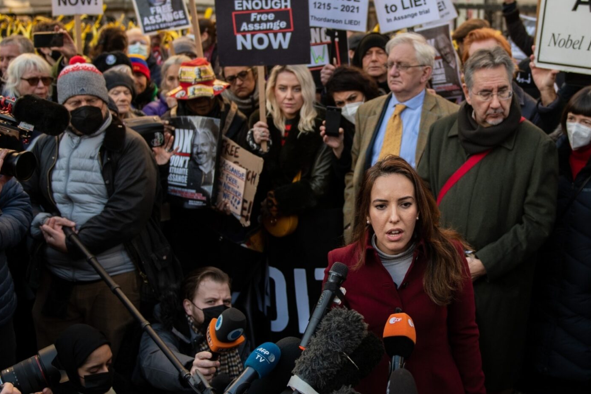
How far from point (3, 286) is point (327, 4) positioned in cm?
382

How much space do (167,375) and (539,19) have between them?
3096 mm

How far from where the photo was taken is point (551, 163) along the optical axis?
4027 mm

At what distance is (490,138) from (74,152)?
2.35 meters

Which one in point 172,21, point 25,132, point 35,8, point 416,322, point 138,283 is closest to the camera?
point 416,322

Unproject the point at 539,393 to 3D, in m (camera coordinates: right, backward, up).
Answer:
(1.36, -4.37, -1.10)

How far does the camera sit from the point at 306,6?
5501 millimetres

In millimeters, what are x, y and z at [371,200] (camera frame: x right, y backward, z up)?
(312, -3271, -15)

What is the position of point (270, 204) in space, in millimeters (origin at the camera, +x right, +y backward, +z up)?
(-161, -5255, -46)

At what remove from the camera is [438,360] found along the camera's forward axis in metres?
3.21

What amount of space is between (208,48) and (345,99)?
4.34 m

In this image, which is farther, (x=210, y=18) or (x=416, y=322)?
(x=210, y=18)

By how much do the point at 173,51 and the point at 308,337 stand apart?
289 inches

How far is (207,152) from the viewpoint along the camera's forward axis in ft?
17.2

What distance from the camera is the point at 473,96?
4.11 m

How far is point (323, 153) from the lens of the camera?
5.23 metres

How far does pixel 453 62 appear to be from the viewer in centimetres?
743

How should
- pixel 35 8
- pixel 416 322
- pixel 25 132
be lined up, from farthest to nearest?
pixel 35 8 → pixel 25 132 → pixel 416 322

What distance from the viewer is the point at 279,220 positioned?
17.4 feet

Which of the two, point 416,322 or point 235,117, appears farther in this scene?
point 235,117

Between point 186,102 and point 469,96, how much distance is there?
2.22 m

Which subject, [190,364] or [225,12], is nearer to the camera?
[190,364]

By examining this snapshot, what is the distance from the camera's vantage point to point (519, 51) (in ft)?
28.6
